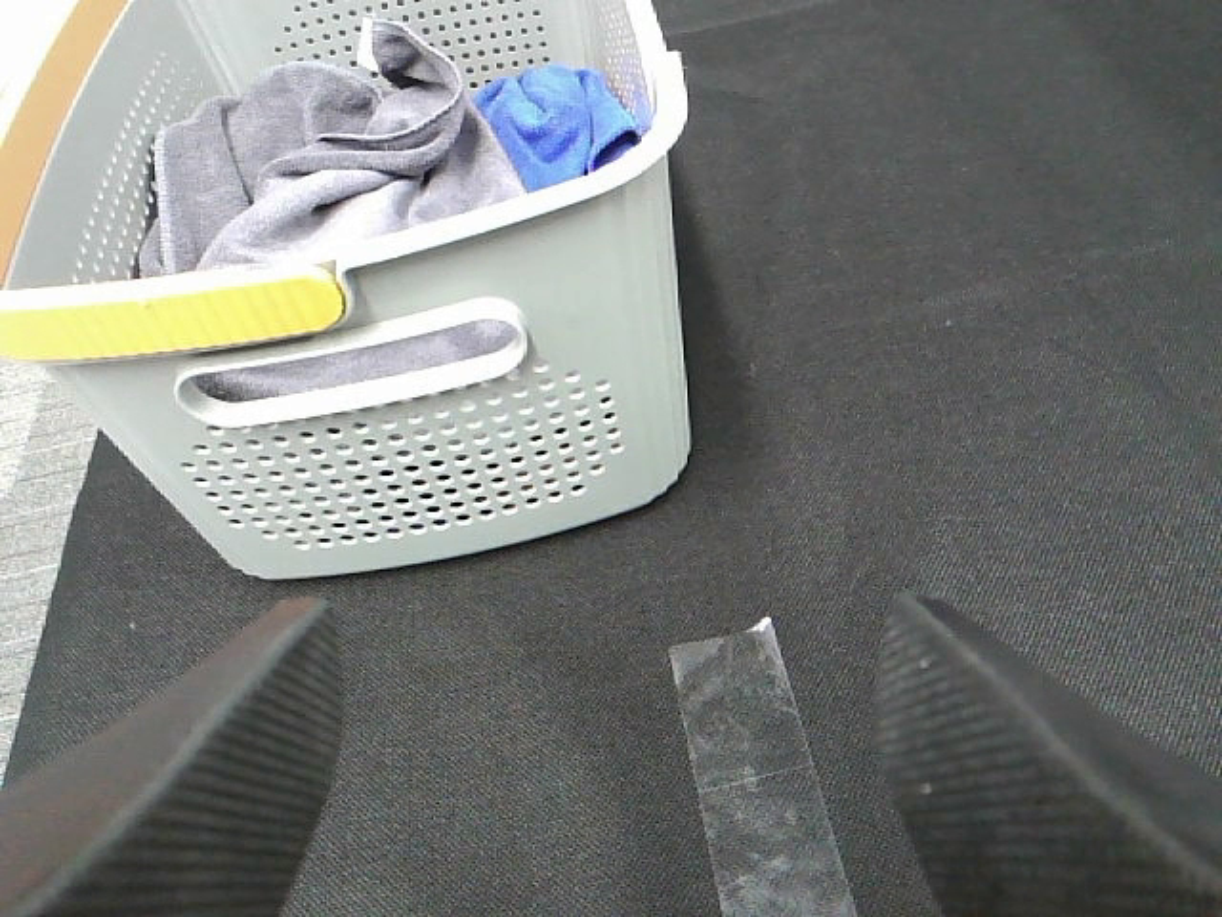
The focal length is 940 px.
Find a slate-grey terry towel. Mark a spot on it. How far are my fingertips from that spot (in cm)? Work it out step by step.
Where the fingertips would meet: at (607, 664), depth: about 12.1 cm
Slate-grey terry towel: at (319, 161), depth: about 48.2 cm
Ahead = object depth - fingertip depth = 48.2 - 12.1 = 36.1 cm
Right of the fingertips: about -14.6 cm
Down from the fingertips: about -16.2 cm
Straight-line distance = sqrt(ahead^2 + right^2 + down^2) = sqrt(36.1^2 + (-14.6)^2 + (-16.2)^2) = 42.2 cm
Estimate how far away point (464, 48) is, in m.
0.614
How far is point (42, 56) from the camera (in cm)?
41.9
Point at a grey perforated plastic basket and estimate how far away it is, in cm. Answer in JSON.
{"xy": [375, 478], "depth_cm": 38.0}
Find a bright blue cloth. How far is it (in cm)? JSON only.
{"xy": [558, 119], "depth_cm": 50.7}
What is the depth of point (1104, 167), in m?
0.551
